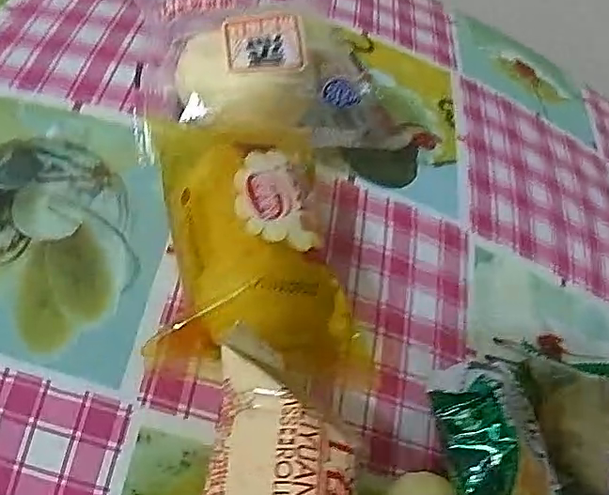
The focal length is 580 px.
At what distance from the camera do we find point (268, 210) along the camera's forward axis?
0.544 ft

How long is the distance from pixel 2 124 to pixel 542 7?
1.226 feet

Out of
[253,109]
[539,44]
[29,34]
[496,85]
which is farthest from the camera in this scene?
[539,44]

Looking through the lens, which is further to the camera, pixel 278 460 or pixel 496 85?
pixel 496 85

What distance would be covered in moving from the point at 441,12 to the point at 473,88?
7.9 centimetres

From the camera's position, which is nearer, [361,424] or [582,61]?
[361,424]

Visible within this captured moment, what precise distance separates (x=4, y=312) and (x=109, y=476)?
6.6 centimetres

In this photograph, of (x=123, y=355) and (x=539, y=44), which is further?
(x=539, y=44)

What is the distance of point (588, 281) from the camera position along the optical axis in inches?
11.20

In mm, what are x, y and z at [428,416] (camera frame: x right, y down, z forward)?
(48, 60, 207)

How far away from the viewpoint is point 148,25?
0.273 metres

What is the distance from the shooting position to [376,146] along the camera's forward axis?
0.894 feet

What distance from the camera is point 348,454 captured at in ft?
0.458

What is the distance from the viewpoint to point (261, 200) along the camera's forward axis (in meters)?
0.168

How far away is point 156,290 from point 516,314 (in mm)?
160

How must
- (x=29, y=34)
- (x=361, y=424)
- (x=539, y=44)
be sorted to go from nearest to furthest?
1. (x=361, y=424)
2. (x=29, y=34)
3. (x=539, y=44)

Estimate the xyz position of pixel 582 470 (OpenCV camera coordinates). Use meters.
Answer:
(0.115, 0.078, 0.199)

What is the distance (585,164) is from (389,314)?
0.682 feet

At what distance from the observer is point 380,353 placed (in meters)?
0.214

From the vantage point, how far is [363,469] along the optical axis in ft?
0.610

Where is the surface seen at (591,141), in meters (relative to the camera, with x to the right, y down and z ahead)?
(0.201, -0.083, 0.364)

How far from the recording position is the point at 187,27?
0.218 metres

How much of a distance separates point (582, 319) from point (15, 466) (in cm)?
26.1
